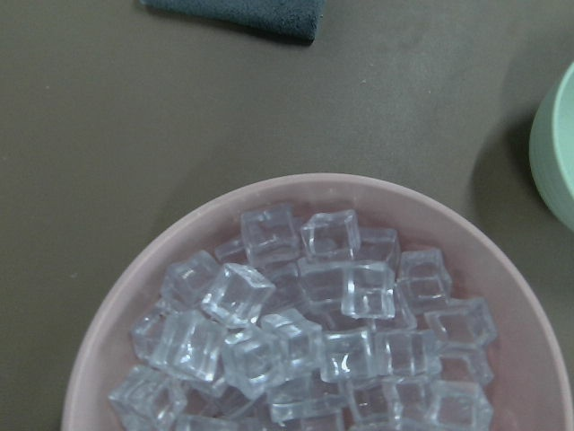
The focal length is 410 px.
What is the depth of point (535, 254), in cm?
27.9
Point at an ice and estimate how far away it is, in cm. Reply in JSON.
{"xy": [238, 292], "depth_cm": 19.0}
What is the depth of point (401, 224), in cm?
19.8
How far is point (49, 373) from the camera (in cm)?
24.6
